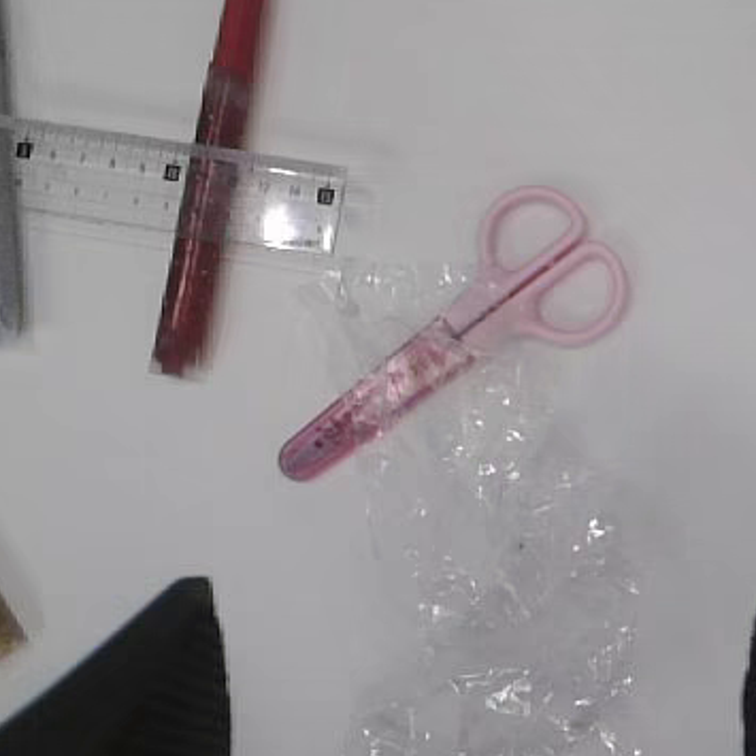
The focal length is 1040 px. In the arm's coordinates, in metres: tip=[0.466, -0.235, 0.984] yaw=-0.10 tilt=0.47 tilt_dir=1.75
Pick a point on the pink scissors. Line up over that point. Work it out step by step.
Pink scissors: at (501, 305)
Going straight down, the gripper lands at: (556, 482)
Offset right in the picture: about -0.018 m
Offset up in the picture: about 0.055 m
Picture right, in the arm's axes = (cos(yaw), sin(yaw)) = (cos(-0.10), sin(-0.10)) = (0.995, -0.100)
Picture up, in the arm's axes = (-sin(yaw), cos(yaw)) = (0.100, 0.995)
Move = offset right * picture right + offset up * picture up = -0.018 * (0.995, -0.100) + 0.055 * (0.100, 0.995) = (-0.012, 0.057) m
Target = tip + move = (0.466, -0.235) + (-0.012, 0.057) = (0.454, -0.178) m
Length of the move = sqrt((-0.012)^2 + 0.057^2) = 0.058 m
Lined up before the move (within 0.02 m)? 0.058 >= 0.02, so no
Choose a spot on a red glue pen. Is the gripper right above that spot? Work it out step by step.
Red glue pen: at (203, 211)
Going straight down, the gripper lands at: (556, 482)
Offset right in the picture: about -0.110 m
Offset up in the picture: about 0.084 m
Picture right, in the arm's axes = (cos(yaw), sin(yaw)) = (cos(-0.10), sin(-0.10)) = (0.995, -0.100)
Picture up, in the arm's axes = (-sin(yaw), cos(yaw)) = (0.100, 0.995)
Move = offset right * picture right + offset up * picture up = -0.110 * (0.995, -0.100) + 0.084 * (0.100, 0.995) = (-0.101, 0.095) m
Target = tip + move = (0.466, -0.235) + (-0.101, 0.095) = (0.365, -0.140) m
Length of the move = sqrt((-0.101)^2 + 0.095^2) = 0.139 m
Lined up (within 0.02 m)? 0.139 >= 0.02, so no
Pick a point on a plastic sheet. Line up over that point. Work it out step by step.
Plastic sheet: at (501, 731)
Going straight down, the gripper lands at: (556, 482)
Offset right in the picture: about -0.017 m
Offset up in the picture: about -0.074 m
Picture right, in the arm's axes = (cos(yaw), sin(yaw)) = (cos(-0.10), sin(-0.10)) = (0.995, -0.100)
Picture up, in the arm's axes = (-sin(yaw), cos(yaw)) = (0.100, 0.995)
Move = offset right * picture right + offset up * picture up = -0.017 * (0.995, -0.100) + (-0.074) * (0.100, 0.995) = (-0.024, -0.072) m
Target = tip + move = (0.466, -0.235) + (-0.024, -0.072) = (0.442, -0.307) m
Length of the move = sqrt((-0.024)^2 + (-0.072)^2) = 0.076 m
Lined up before the move (within 0.02 m)? 0.076 >= 0.02, so no
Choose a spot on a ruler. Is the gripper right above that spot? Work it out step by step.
Ruler: at (113, 179)
Going straight down, the gripper lands at: (556, 482)
Offset right in the picture: about -0.140 m
Offset up in the picture: about 0.095 m
Picture right, in the arm's axes = (cos(yaw), sin(yaw)) = (cos(-0.10), sin(-0.10)) = (0.995, -0.100)
Picture up, in the arm's axes = (-sin(yaw), cos(yaw)) = (0.100, 0.995)
Move = offset right * picture right + offset up * picture up = -0.140 * (0.995, -0.100) + 0.095 * (0.100, 0.995) = (-0.130, 0.109) m
Target = tip + move = (0.466, -0.235) + (-0.130, 0.109) = (0.336, -0.126) m
Length of the move = sqrt((-0.130)^2 + 0.109^2) = 0.170 m
Lined up (within 0.02 m)? 0.170 >= 0.02, so no
